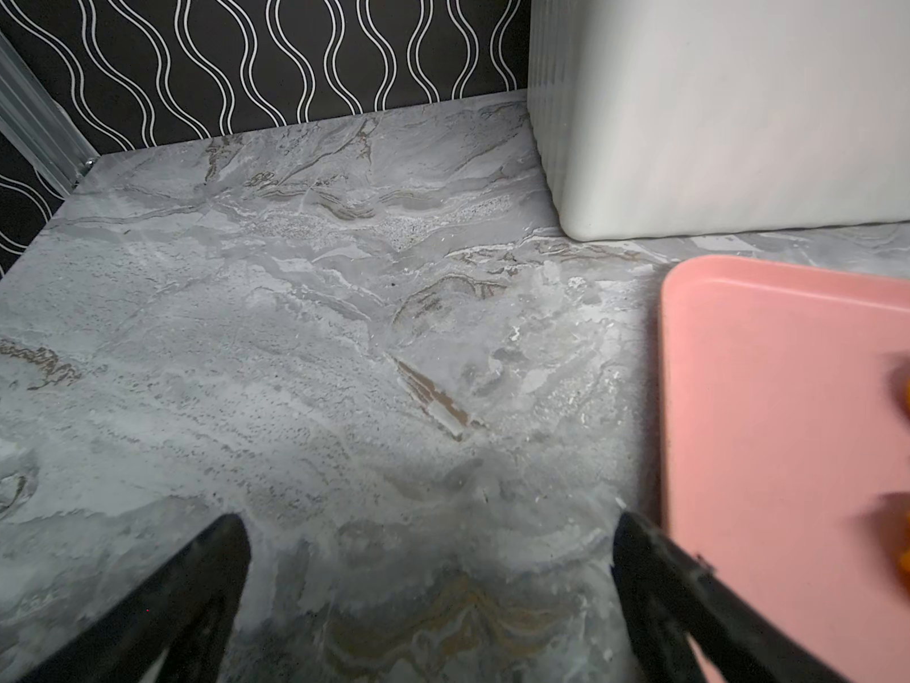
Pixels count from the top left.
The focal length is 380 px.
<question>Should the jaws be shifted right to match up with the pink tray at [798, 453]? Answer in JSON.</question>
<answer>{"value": true}</answer>
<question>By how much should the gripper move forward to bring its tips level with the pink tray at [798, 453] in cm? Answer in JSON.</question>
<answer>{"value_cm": 4.5}</answer>
